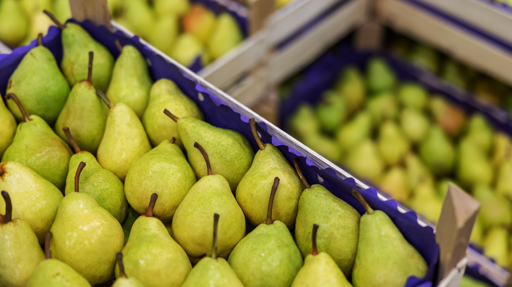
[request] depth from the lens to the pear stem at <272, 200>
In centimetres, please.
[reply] 71
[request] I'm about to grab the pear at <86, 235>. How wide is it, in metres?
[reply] 0.07
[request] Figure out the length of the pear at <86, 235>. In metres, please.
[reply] 0.11
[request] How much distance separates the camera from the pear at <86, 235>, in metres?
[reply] 0.69
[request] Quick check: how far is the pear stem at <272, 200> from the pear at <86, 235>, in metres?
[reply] 0.17
